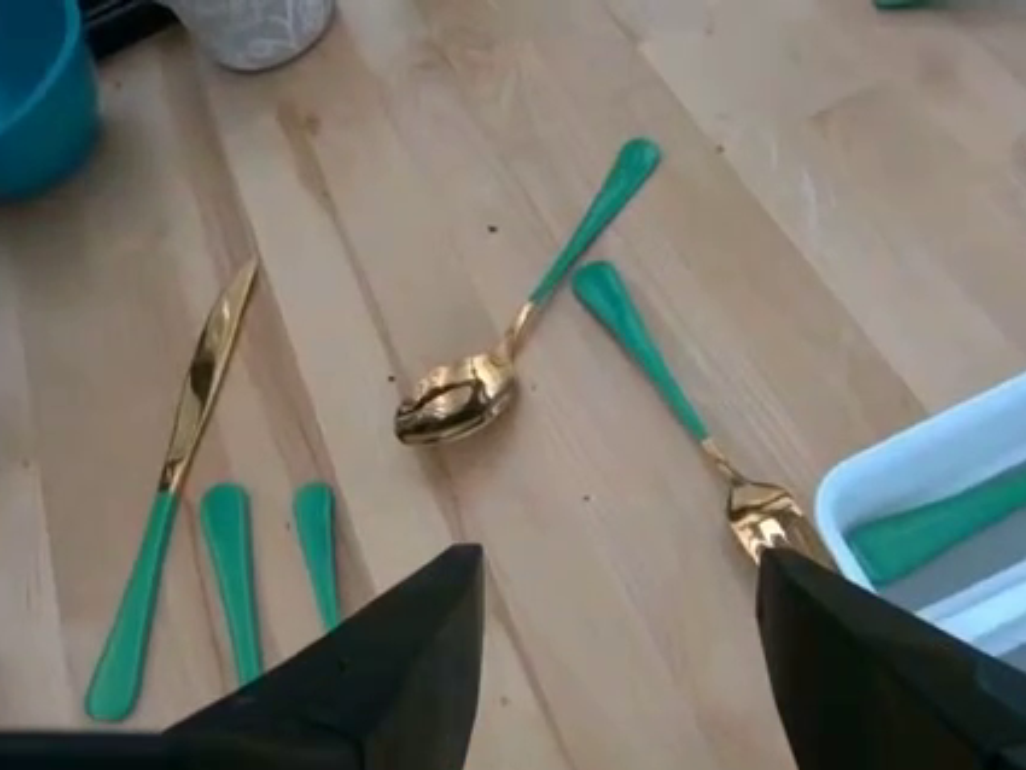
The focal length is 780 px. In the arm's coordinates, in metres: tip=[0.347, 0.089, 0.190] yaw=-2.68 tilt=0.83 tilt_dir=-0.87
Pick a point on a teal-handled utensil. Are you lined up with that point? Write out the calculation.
Teal-handled utensil: at (315, 496)
Spot straight below the gripper: (714, 714)
Offset right in the image ≈ -0.166 m
Offset up in the image ≈ 0.095 m
Image right, in the arm's axes = (cos(yaw), sin(yaw)) = (cos(-2.68), sin(-2.68)) = (-0.895, -0.445)
Image up, in the arm's axes = (-sin(yaw), cos(yaw)) = (0.445, -0.895)
Move = offset right · image right + offset up · image up = -0.166 · (-0.895, -0.445) + 0.095 · (0.445, -0.895) = (0.191, -0.011) m
New position = tip + move = (0.347, 0.089) + (0.191, -0.011) = (0.538, 0.078) m
Length of the move = √(0.191² + (-0.011)²) = 0.191 m
Lined up (within 0.02 m)? 0.191 ≥ 0.02, so no
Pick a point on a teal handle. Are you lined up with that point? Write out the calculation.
Teal handle: at (636, 165)
Spot straight below the gripper: (714, 714)
Offset right in the image ≈ -0.015 m
Offset up in the image ≈ 0.266 m
Image right, in the arm's axes = (cos(yaw), sin(yaw)) = (cos(-2.68), sin(-2.68)) = (-0.895, -0.445)
Image up, in the arm's axes = (-sin(yaw), cos(yaw)) = (0.445, -0.895)
Move = offset right · image right + offset up · image up = -0.015 · (-0.895, -0.445) + 0.266 · (0.445, -0.895) = (0.132, -0.231) m
New position = tip + move = (0.347, 0.089) + (0.132, -0.231) = (0.479, -0.142) m
Length of the move = √(0.132² + (-0.231)²) = 0.266 m
Lined up (within 0.02 m)? 0.266 ≥ 0.02, so no
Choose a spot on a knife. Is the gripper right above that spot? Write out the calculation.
Knife: at (121, 662)
Spot straight below the gripper: (714, 714)
Offset right in the image ≈ -0.247 m
Offset up in the image ≈ 0.025 m
Image right, in the arm's axes = (cos(yaw), sin(yaw)) = (cos(-2.68), sin(-2.68)) = (-0.895, -0.445)
Image up, in the arm's axes = (-sin(yaw), cos(yaw)) = (0.445, -0.895)
Move = offset right · image right + offset up · image up = -0.247 · (-0.895, -0.445) + 0.025 · (0.445, -0.895) = (0.232, 0.088) m
New position = tip + move = (0.347, 0.089) + (0.232, 0.088) = (0.579, 0.177) m
Length of the move = √(0.232² + 0.088²) = 0.248 m
Lined up (within 0.02 m)? 0.248 ≥ 0.02, so no
